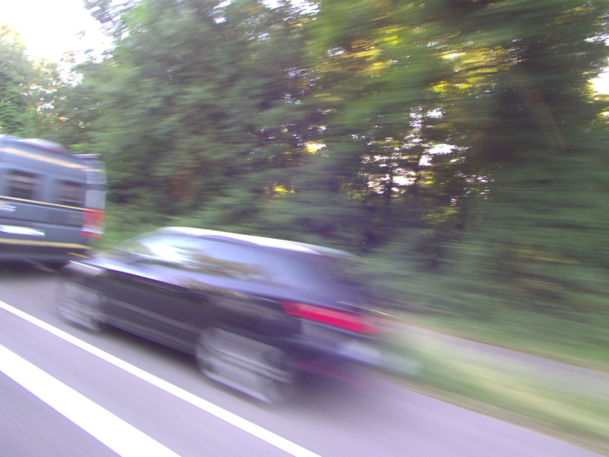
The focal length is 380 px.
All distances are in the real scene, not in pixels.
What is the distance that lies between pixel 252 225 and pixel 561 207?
9.44 metres

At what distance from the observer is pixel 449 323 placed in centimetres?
791

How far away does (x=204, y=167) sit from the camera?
16.5 meters

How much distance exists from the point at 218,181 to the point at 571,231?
40.3 ft

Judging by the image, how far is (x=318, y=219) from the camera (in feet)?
39.9

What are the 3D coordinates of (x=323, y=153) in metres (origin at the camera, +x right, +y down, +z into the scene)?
(0.66, -2.45, 12.91)

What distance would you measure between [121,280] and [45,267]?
5149 mm

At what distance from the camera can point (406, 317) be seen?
8.83m

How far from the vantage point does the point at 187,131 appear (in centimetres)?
1578

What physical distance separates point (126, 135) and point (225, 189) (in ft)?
13.7

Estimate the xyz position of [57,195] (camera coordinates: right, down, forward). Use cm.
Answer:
(-479, -61, 752)

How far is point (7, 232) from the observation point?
6893 mm

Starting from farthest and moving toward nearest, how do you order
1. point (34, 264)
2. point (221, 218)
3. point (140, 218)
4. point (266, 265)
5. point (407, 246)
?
1. point (140, 218)
2. point (221, 218)
3. point (407, 246)
4. point (34, 264)
5. point (266, 265)

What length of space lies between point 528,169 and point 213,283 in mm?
8046

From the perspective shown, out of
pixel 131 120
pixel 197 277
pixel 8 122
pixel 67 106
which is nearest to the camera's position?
pixel 197 277

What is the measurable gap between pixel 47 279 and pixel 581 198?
1149cm

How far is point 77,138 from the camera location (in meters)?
23.0

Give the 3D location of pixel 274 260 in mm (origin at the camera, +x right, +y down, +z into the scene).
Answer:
(-290, 301, 3619)

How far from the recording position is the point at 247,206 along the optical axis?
14227 mm

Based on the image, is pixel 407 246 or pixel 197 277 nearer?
pixel 197 277

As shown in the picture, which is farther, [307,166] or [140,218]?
[140,218]

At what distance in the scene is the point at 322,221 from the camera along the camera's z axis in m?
12.1
